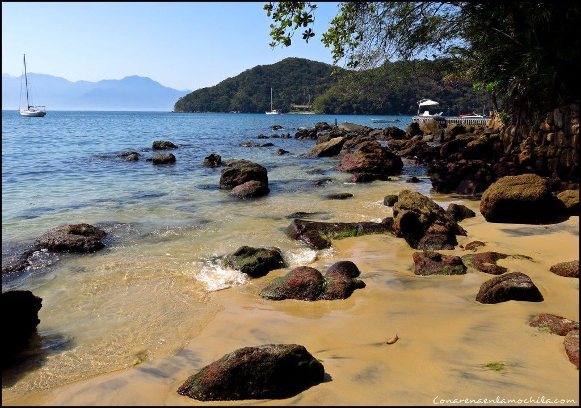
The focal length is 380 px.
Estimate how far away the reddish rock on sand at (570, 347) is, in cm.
347.5
